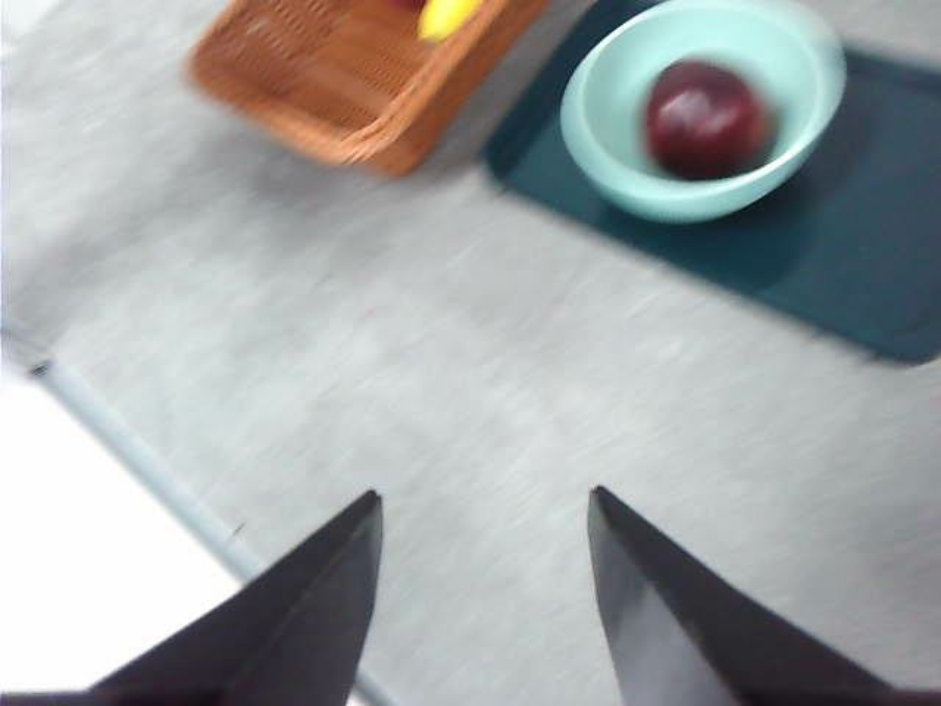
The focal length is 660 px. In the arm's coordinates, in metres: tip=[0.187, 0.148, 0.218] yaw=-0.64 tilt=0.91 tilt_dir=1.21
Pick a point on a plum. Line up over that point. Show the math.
Plum: at (706, 119)
Going straight down, the gripper lands at: (634, 622)
Gap right in the picture ≈ 0.064 m
Gap up in the picture ≈ 0.212 m
Picture right, in the arm's axes = (cos(yaw), sin(yaw)) = (cos(-0.64), sin(-0.64)) = (0.802, -0.597)
Picture up, in the arm's axes = (-sin(yaw), cos(yaw)) = (0.597, 0.802)
Move = gap right × picture right + gap up × picture up = 0.064 × (0.802, -0.597) + 0.212 × (0.597, 0.802) = (0.178, 0.132) m
New position = tip + move = (0.187, 0.148) + (0.178, 0.132) = (0.365, 0.280) m
Distance to move = √(0.178² + 0.132²) = 0.222 m
Lined up already (within 0.02 m)? 0.222 ≥ 0.02, so no
